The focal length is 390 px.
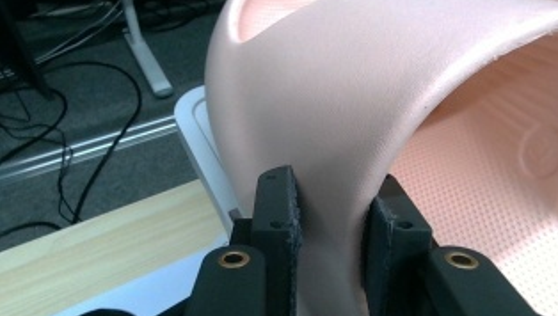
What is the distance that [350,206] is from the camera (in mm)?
86

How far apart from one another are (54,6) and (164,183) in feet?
4.049

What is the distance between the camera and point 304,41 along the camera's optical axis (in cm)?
12.1

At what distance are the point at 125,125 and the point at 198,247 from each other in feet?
3.760

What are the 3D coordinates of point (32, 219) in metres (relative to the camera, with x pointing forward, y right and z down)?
(1.132, -0.717, 0.179)

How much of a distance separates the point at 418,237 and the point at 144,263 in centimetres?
32.7

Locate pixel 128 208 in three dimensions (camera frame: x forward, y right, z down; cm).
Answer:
(39.3, -15.2, 5.2)

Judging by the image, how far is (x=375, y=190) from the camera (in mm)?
85

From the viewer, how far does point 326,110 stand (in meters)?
0.097

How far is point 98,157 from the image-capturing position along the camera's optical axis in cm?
129.0

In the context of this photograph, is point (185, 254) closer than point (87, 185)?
Yes

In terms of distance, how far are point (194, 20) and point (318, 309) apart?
193.7 cm

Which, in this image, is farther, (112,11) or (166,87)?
(112,11)

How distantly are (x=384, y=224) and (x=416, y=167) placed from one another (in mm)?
105

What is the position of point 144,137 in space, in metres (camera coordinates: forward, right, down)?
(1.351, -0.463, -0.070)

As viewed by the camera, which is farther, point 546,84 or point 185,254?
point 185,254

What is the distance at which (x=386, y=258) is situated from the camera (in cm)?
7.3

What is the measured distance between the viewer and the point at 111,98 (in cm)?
147.9

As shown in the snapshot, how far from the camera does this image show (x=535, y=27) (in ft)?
0.263

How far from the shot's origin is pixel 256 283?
0.206 ft

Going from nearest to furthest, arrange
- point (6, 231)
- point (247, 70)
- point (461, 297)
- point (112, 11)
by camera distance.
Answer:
point (461, 297) < point (247, 70) < point (6, 231) < point (112, 11)

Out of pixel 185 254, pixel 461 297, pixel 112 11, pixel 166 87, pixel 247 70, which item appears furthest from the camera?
pixel 112 11

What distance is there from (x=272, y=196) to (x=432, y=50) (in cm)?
4.8
